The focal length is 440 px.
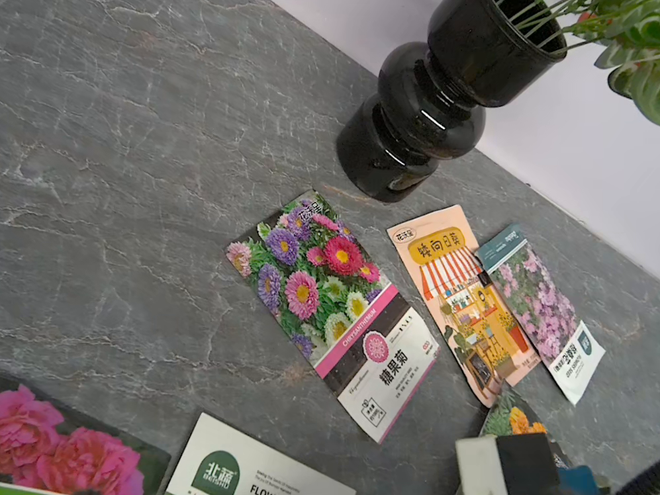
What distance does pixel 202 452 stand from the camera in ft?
0.829

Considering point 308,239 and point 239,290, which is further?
point 308,239

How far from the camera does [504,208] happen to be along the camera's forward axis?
0.558 meters

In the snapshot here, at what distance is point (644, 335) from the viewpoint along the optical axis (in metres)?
0.600

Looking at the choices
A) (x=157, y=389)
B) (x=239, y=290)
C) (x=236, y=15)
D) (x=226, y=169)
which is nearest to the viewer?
(x=157, y=389)

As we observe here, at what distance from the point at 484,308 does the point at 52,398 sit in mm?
370

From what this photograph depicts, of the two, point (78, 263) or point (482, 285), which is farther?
point (482, 285)

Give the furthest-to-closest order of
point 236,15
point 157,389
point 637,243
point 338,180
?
point 637,243, point 236,15, point 338,180, point 157,389

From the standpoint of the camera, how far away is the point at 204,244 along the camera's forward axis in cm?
31.7

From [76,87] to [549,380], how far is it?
48.6cm

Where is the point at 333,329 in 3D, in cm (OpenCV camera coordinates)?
(0.2, 5.9, 34.3)

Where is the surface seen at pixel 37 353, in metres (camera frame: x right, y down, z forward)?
(-0.159, 0.054, 0.234)

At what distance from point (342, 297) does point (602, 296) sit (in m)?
0.410

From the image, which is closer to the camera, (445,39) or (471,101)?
(445,39)

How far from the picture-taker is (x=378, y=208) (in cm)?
43.5

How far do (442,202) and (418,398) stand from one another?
0.711ft

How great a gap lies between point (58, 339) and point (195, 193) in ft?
0.440

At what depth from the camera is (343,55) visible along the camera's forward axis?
518mm

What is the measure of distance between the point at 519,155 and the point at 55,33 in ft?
1.736

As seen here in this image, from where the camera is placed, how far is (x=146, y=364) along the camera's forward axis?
0.857 feet

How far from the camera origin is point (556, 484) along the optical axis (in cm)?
19.3

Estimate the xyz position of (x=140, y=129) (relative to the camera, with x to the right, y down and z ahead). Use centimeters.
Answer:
(-14.2, -8.3, 33.2)

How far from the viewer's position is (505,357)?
43.1 centimetres
